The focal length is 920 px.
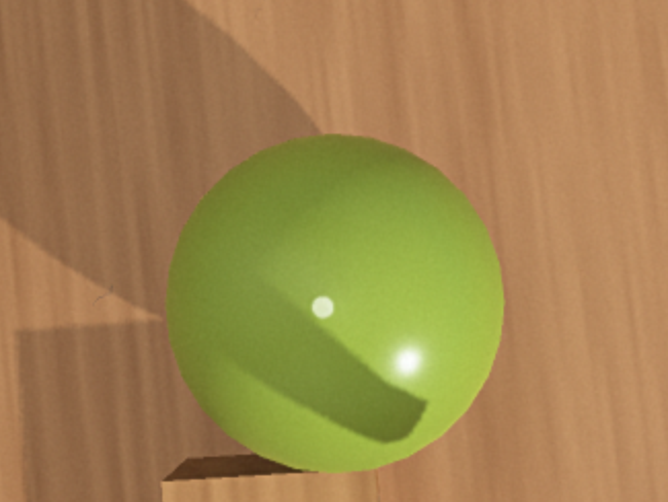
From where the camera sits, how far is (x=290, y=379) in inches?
6.05

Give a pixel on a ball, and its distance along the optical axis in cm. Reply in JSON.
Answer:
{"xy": [334, 303], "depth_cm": 15.1}

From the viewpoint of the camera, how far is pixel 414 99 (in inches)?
8.59

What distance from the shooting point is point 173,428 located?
219 millimetres

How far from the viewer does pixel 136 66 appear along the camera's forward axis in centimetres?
22.2

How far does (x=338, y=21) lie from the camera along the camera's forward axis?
8.65 inches

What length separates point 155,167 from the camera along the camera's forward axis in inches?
8.70

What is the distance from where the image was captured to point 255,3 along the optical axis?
221 millimetres
